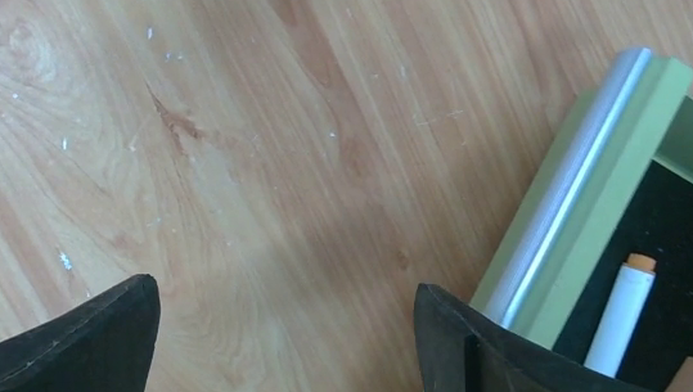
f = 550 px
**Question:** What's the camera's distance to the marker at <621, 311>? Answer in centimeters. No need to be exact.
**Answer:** 24 cm

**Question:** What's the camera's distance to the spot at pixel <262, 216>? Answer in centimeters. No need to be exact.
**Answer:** 23 cm

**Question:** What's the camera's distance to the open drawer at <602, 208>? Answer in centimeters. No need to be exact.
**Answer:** 18 cm

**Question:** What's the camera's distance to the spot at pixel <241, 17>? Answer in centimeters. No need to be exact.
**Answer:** 22 cm

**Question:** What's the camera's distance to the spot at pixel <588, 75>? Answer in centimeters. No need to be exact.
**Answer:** 26 cm

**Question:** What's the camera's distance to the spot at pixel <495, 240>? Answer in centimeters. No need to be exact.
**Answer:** 26 cm

